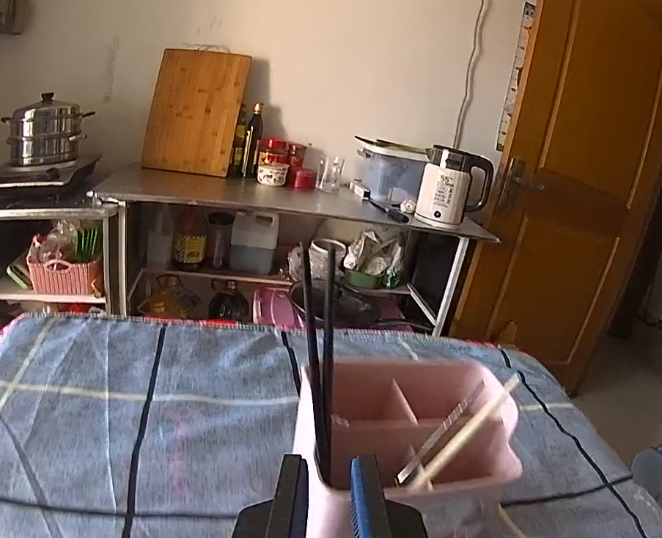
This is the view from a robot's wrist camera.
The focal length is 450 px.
Of the spot at (292, 237) and the spot at (617, 322), the camera is farther from the spot at (617, 322).
In this image, the depth of the spot at (143, 261) is roughly 1.5m.
The spot at (617, 322) and the spot at (476, 167) are 2.4m apart.
